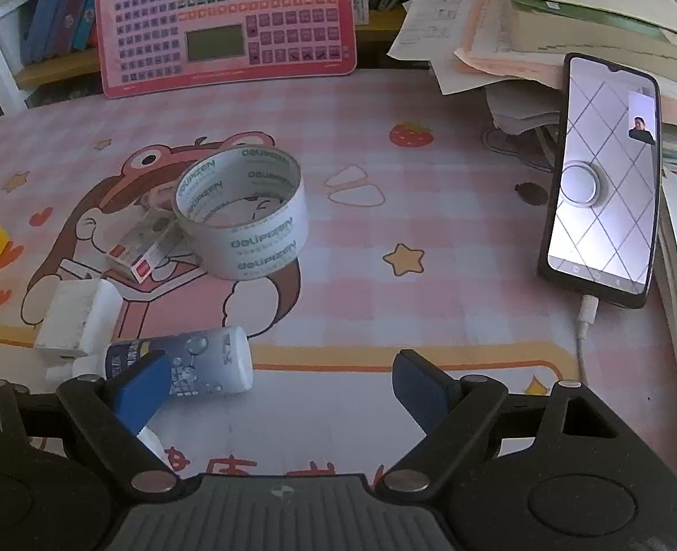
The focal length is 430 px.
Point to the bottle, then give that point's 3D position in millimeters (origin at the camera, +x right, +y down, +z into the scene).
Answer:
(191,360), at (-68, 41, 189)

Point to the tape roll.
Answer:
(245,210)

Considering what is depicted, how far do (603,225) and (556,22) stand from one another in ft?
0.503

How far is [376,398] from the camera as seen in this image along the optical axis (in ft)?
0.682

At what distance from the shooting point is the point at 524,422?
8.4 cm

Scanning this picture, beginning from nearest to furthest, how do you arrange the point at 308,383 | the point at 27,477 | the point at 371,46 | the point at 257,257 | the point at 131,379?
1. the point at 27,477
2. the point at 131,379
3. the point at 308,383
4. the point at 257,257
5. the point at 371,46

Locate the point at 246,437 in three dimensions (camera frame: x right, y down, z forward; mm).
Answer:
(-43, 80, 196)

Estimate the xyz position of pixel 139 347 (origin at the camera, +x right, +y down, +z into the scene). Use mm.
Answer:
(-97, 36, 193)

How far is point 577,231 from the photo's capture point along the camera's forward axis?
22.5cm

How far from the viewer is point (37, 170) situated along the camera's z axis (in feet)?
1.204

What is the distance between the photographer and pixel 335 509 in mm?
52

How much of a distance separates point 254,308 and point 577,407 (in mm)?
194

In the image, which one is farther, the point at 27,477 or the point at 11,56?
the point at 11,56

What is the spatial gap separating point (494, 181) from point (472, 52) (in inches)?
3.91

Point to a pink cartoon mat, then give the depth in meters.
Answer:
(409, 215), 0.287 meters

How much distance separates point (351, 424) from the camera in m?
0.200

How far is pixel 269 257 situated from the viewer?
25.1cm

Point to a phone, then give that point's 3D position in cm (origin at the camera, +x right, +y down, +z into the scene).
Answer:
[605, 181], at (16.7, -5.4, 22.3)

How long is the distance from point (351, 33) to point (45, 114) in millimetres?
425

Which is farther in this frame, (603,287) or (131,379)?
(603,287)

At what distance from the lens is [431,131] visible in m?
0.353
